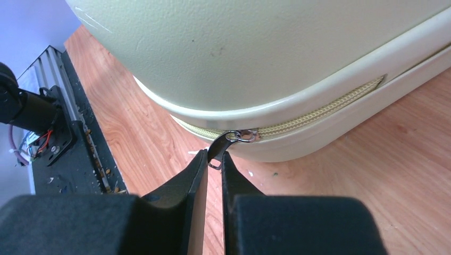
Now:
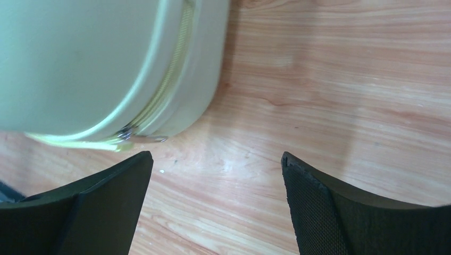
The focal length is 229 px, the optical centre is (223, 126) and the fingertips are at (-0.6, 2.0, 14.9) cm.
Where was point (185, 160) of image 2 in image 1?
[288, 179]
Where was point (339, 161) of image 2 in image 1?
out of view
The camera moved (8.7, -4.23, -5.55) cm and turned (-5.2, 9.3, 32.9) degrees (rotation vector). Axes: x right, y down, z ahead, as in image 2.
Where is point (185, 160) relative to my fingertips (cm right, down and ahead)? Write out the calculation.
Match in image 1: (288, 179)
Lens distortion: small
Corrected for the turn = (288, 179) rotated by (5.2, -9.3, -32.9) degrees = (262, 126)
Parallax in x = 262 - 185 = 77 px
Pixels from centre = 262 - 223 = 39 px
Depth = (focal length * move right - pixels from centre * move ahead) / parallax = (229 * 8.7 - 39 * (-5.55)) / 77 = (1992.3 - (-216.45)) / 77 = 2208.75 / 77 = 28.7 cm
Right of the camera = (x - centre x) * depth / focal length = (185 - 223) * 28.7 / 229 = -4.8 cm
Down from the camera = (y - centre y) * depth / focal length = (160 - 126) * 28.7 / 229 = 4.3 cm
From the fingertips = (right, down, depth) - fingertips = (-4.8, 4.3, 28.7) - (-0.6, 2.0, 14.9) = (-4.2, 2.3, 13.8) cm
Between the fingers? no
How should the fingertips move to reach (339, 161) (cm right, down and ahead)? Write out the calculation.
Match in image 1: out of view, so can't triangulate
Depth by eye ~ 21.4 cm
Right of the camera = (x - centre x) * depth / focal length = (339 - 223) * 21.4 / 229 = 10.8 cm
Down from the camera = (y - centre y) * depth / focal length = (161 - 126) * 21.4 / 229 = 3.3 cm
From the fingertips = (right, down, depth) - fingertips = (10.8, 3.3, 21.4) - (-0.6, 2.0, 14.9) = (11.4, 1.3, 6.5) cm
Between the fingers? no
